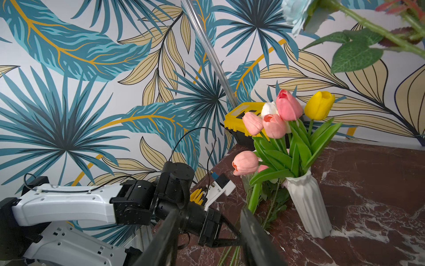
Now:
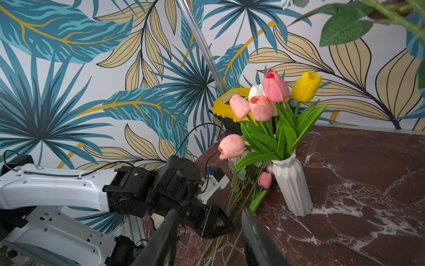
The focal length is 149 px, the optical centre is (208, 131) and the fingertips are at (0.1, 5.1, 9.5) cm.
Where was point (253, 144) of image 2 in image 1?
[267, 160]
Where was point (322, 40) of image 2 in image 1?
[333, 67]
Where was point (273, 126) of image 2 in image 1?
[286, 142]
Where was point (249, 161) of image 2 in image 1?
[262, 178]
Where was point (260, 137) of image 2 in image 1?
[273, 154]
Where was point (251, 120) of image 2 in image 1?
[264, 136]
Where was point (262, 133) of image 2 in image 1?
[276, 150]
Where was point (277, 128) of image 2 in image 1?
[291, 145]
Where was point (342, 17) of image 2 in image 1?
[352, 46]
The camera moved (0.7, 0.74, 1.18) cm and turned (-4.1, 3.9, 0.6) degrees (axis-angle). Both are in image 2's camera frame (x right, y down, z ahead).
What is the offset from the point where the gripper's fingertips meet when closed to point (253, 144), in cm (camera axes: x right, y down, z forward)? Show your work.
In image 1: (267, 160)
Lens distortion: small
With the camera's turn undone = (267, 160) rotated by (4.1, -3.9, -0.6) degrees = (255, 148)
Parallax in y = 148 − 144 = 4 px, too small to triangulate
Estimated depth ≈ 27.6 cm
Right of the camera = (x − centre x) × depth / focal length = (253 − 208) × 27.6 / 149 = 8.3 cm
Down from the camera = (y − centre y) × depth / focal length = (144 − 131) × 27.6 / 149 = 2.4 cm
Offset = (right, down, depth) − fingertips = (8.3, 2.4, 27.6) − (0.1, 5.1, 9.5) = (8.2, -2.7, 18.1) cm
Between the fingers? no
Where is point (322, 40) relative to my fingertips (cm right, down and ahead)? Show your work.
In image 1: (333, 67)
Lens distortion: small, but non-square pixels can throw off triangulation
Estimated depth ≈ 13.3 cm
Right of the camera ≈ 10.2 cm
Down from the camera ≈ -7.5 cm
Offset = (right, down, depth) − fingertips = (10.2, -7.5, 13.3) − (0.1, 5.1, 9.5) = (10.1, -12.6, 3.8) cm
Between the fingers? no
